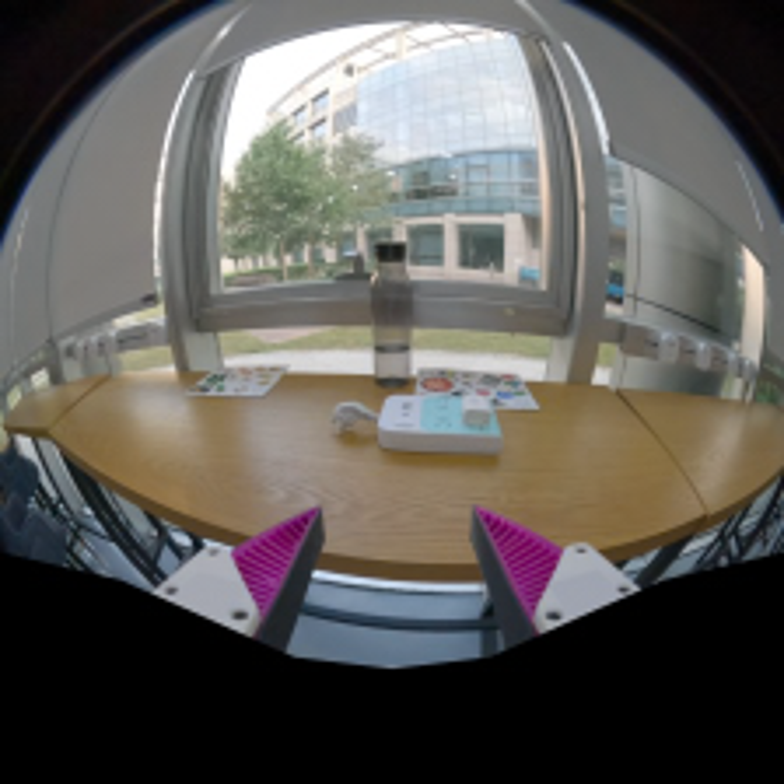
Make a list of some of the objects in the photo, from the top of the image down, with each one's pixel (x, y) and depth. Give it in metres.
1. clear water bottle: [390, 288], 0.476 m
2. colorful sticker sheet: [229, 379], 0.601 m
3. colorful sticker sheet: [502, 390], 0.533 m
4. white charger adapter: [477, 411], 0.369 m
5. white power strip: [404, 421], 0.390 m

